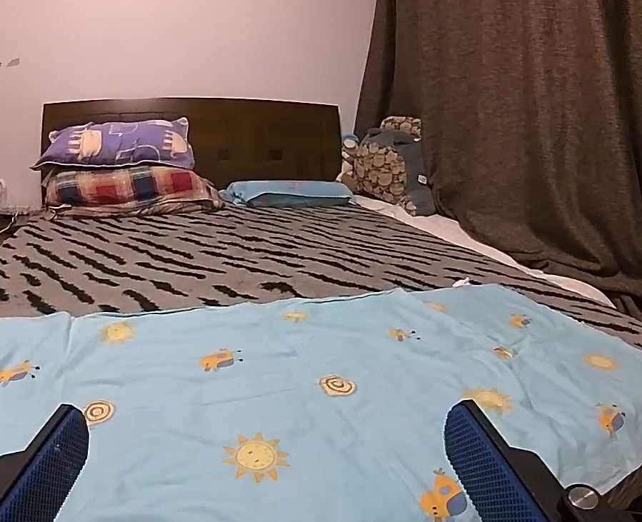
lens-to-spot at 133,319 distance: 66.2 centimeters
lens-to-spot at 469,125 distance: 157.0 centimeters
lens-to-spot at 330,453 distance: 39.5 centimeters
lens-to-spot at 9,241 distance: 110.4 centimeters
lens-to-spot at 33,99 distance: 162.1 centimeters
